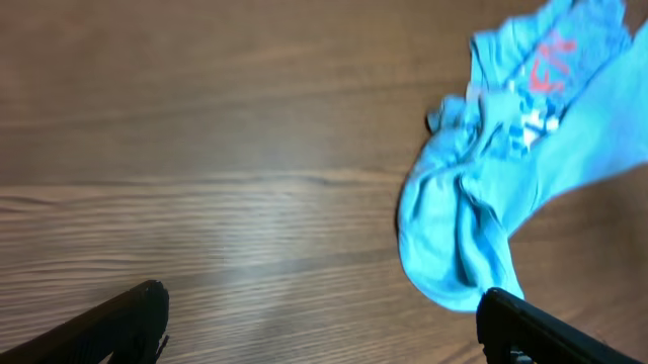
camera depth of the pale blue fabric at <476, 190> - 33.0 cm
lateral correction for the pale blue fabric at <476, 190> - right
